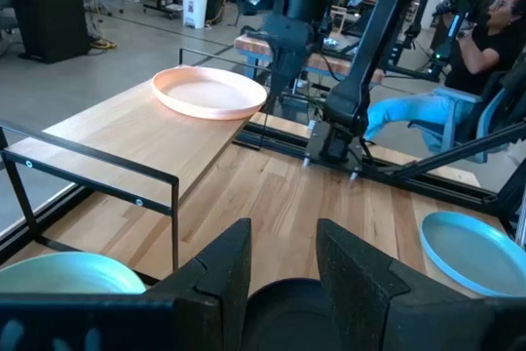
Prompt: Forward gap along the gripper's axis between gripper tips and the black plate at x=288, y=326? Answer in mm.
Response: 195

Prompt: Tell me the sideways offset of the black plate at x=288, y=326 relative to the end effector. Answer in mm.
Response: 24 right

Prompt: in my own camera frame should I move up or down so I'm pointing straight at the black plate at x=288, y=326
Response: down

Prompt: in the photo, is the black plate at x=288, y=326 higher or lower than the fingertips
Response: lower

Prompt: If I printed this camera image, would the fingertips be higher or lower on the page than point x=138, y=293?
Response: higher

